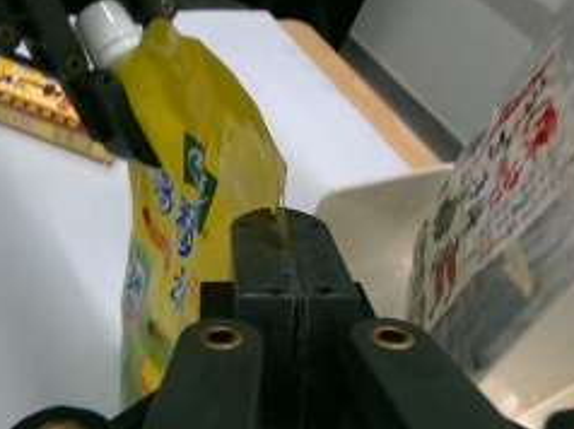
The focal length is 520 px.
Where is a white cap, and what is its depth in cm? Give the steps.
Position in the image: (107, 30)
Edges: (90, 8), (122, 56)
Size in the image = √((122 − 90)² + (56 − 8)²) = 58 px
Physical size ≈ 2.0 cm
Distance = focal length × physical size ÷ size in the image = 520 × 2.0 ÷ 58 = 17.9 cm
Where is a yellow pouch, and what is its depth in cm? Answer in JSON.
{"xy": [220, 177], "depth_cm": 13.8}
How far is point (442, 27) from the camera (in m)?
1.484
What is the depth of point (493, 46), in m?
1.377
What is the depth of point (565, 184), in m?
0.182
